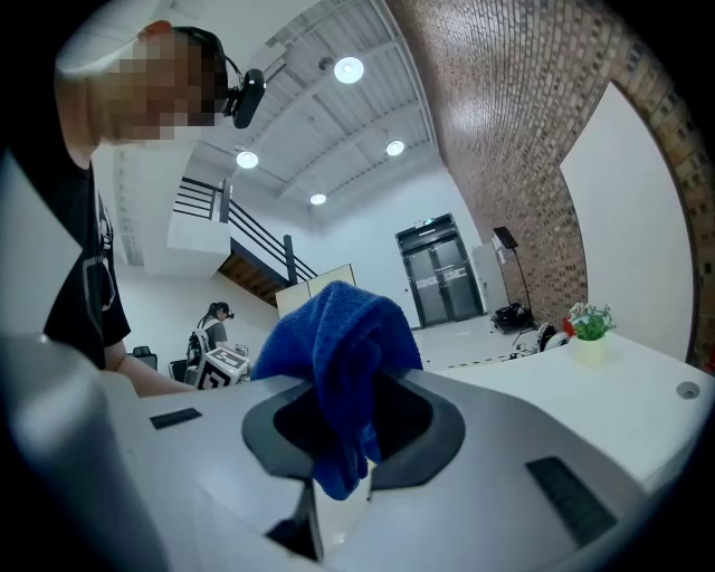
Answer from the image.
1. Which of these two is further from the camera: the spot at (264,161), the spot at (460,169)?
spot at (264,161)
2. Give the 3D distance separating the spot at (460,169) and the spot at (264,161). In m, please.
5.62
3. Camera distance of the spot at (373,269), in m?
5.77
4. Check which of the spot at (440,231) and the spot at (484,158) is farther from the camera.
spot at (440,231)
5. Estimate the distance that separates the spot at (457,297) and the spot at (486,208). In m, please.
2.66
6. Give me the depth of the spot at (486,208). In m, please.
2.93
